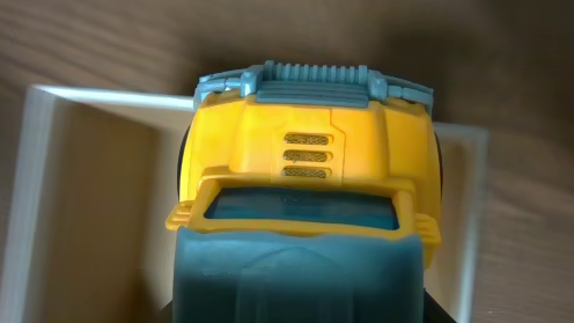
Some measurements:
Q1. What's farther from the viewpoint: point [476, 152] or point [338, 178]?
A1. I'd go with point [476, 152].

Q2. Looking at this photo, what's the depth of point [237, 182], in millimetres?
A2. The depth is 76 millimeters.

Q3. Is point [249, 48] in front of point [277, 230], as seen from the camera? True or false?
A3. false

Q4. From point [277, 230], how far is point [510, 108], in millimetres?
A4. Just about 227 millimeters.

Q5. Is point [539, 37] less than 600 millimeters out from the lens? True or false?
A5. true

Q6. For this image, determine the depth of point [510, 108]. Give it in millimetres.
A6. Close to 232 millimeters.

